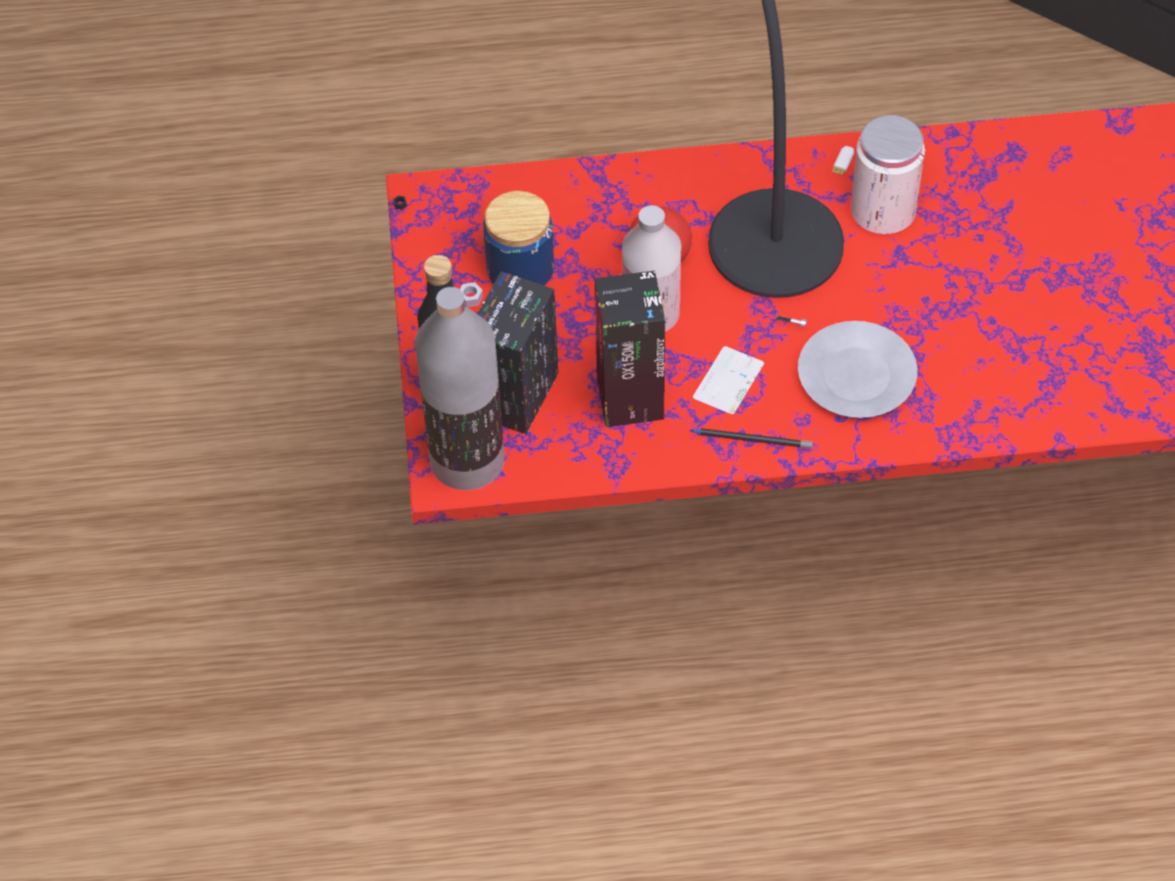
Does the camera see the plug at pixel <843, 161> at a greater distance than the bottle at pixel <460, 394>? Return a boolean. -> True
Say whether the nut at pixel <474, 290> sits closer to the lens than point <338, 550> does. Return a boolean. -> True
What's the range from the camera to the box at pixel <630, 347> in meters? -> 2.84m.
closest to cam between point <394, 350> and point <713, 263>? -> Point <713, 263>.
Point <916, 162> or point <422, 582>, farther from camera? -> Point <422, 582>.
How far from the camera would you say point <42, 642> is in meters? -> 3.54m.
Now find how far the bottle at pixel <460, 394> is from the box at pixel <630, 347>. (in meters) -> 0.21m.
